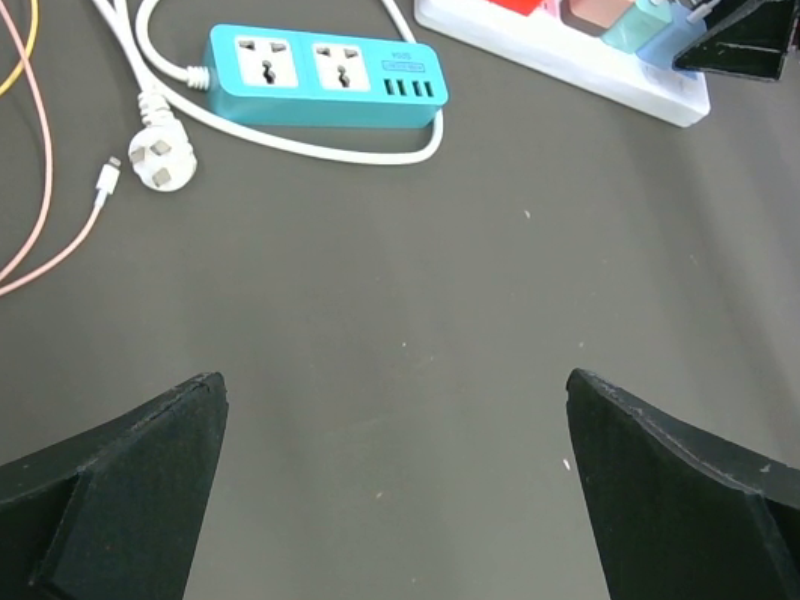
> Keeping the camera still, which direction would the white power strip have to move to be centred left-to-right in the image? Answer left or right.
left
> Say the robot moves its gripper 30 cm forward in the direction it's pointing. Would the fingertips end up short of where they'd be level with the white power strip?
yes
